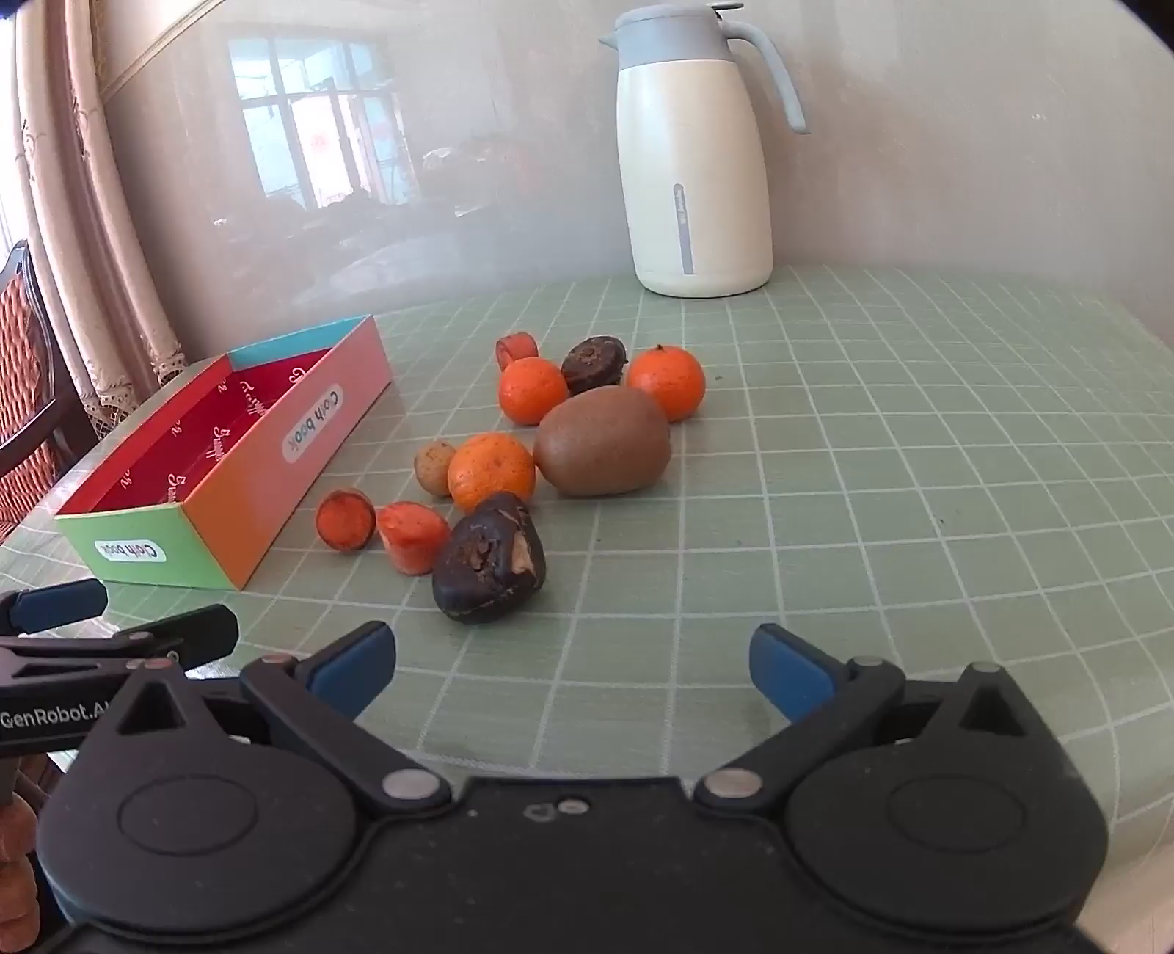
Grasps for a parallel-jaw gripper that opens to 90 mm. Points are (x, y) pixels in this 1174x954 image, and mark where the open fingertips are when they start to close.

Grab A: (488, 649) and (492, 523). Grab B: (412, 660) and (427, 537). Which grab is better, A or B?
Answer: A

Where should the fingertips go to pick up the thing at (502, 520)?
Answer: [[411, 611], [570, 547]]

